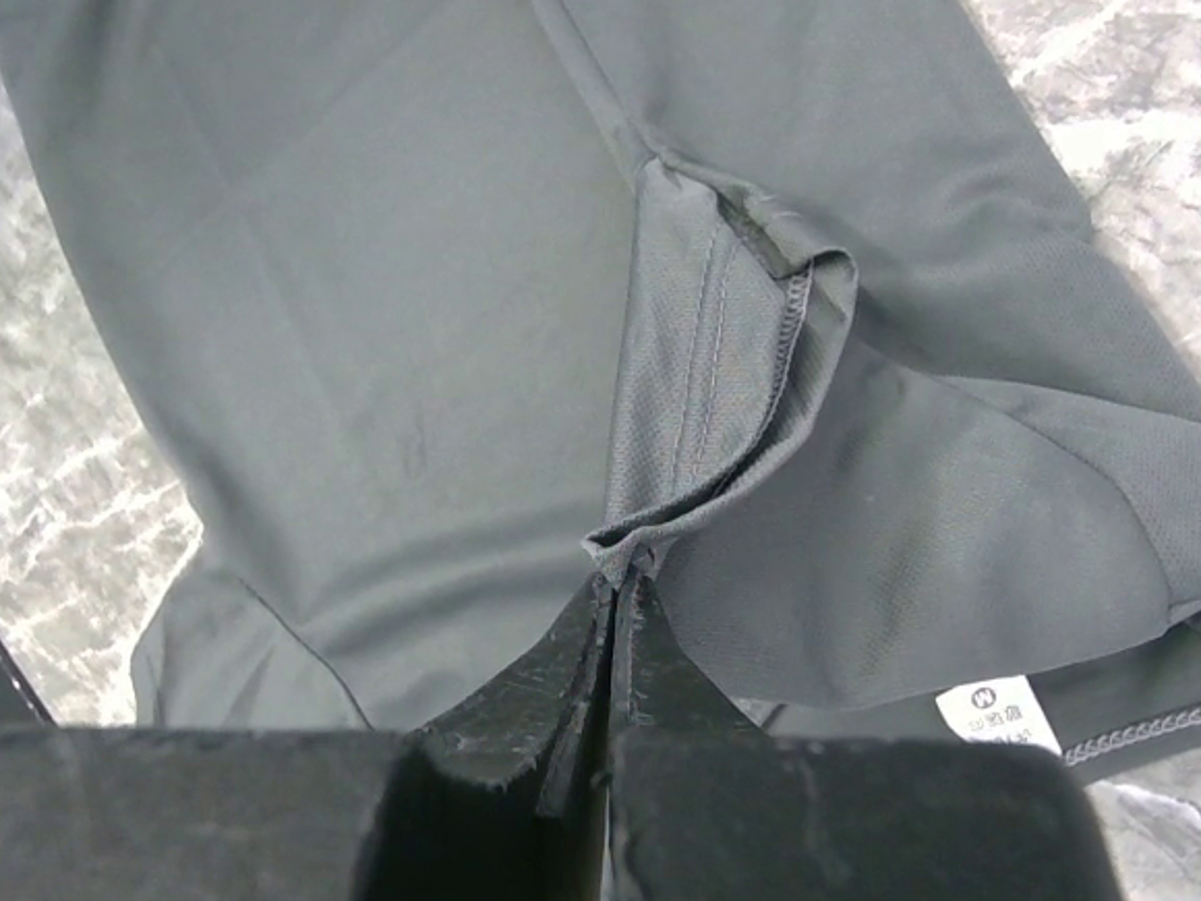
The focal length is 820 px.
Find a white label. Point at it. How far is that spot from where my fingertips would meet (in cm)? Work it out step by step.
Where the fingertips would meet: at (618, 594), depth ≈ 14.9 cm
White label: at (992, 709), depth ≈ 23.0 cm
Ahead = object depth − fingertip depth = 23.0 − 14.9 = 8.1 cm
Right of the fingertips ≈ 10.3 cm
Down from the fingertips ≈ 4.3 cm
Straight-line distance = √(ahead² + right² + down²) = √(8.1² + 10.3² + 4.3²) = 13.8 cm
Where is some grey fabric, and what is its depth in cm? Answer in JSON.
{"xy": [914, 456], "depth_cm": 21.4}
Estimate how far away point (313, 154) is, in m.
0.31
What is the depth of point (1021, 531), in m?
0.20
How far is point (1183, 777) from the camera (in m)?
0.22
